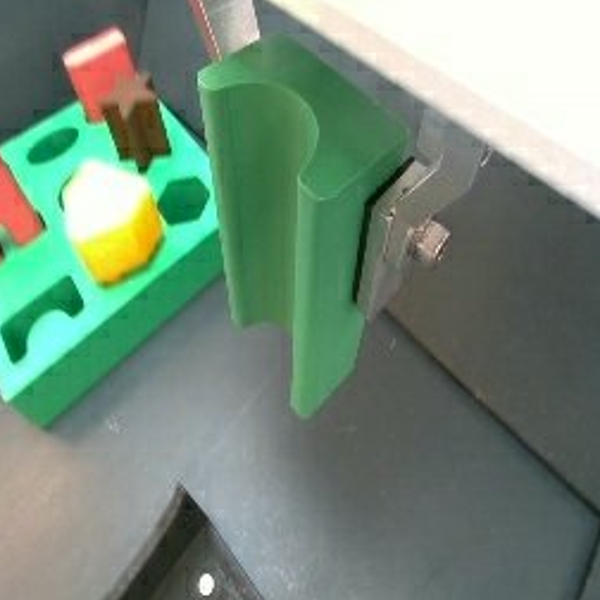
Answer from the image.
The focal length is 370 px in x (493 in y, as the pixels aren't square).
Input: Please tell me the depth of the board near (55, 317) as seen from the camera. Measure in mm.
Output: Depth: 299mm.
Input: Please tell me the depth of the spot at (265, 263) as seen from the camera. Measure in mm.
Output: Depth: 164mm.
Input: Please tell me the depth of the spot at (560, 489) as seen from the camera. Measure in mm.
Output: Depth: 294mm.
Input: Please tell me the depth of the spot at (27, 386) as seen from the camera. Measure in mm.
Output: Depth: 278mm.
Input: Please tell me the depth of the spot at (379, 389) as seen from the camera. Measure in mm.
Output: Depth: 329mm.
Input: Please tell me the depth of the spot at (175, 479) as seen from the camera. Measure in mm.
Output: Depth: 295mm.
